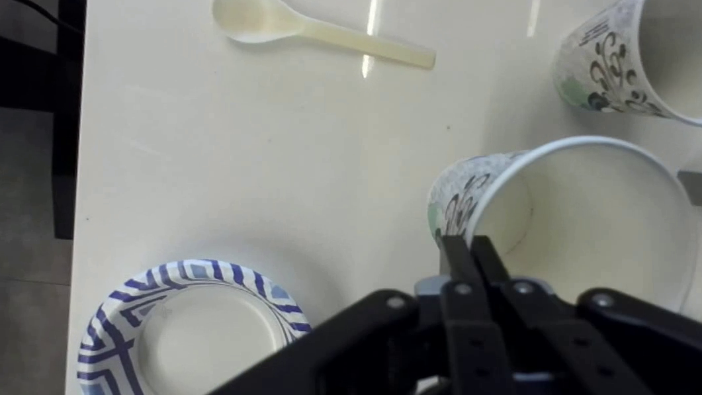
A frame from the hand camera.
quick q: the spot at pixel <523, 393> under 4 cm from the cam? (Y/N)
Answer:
N
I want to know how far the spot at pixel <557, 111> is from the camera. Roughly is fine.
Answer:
Approximately 35 cm
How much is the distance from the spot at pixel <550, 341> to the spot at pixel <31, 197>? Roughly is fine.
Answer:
Approximately 132 cm
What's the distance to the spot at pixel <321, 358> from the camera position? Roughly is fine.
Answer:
Approximately 10 cm
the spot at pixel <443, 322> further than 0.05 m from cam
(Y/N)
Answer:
Y
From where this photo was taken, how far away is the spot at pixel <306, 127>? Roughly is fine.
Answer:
Approximately 34 cm
